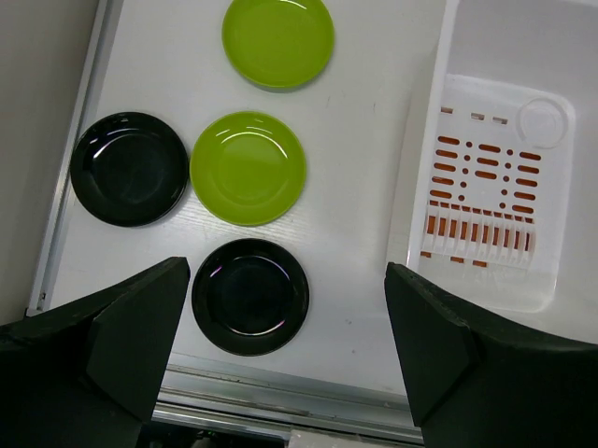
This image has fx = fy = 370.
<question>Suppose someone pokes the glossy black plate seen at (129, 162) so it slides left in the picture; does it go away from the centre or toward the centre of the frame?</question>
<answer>away from the centre</answer>
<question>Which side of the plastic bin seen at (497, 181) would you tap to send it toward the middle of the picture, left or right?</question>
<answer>right</answer>
